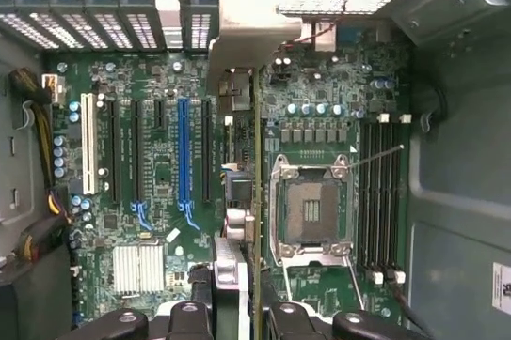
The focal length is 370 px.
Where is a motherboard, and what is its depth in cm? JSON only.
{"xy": [156, 164], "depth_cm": 33.1}
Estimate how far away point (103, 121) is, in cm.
32.6
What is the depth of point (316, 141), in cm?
33.2
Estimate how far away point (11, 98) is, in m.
0.269
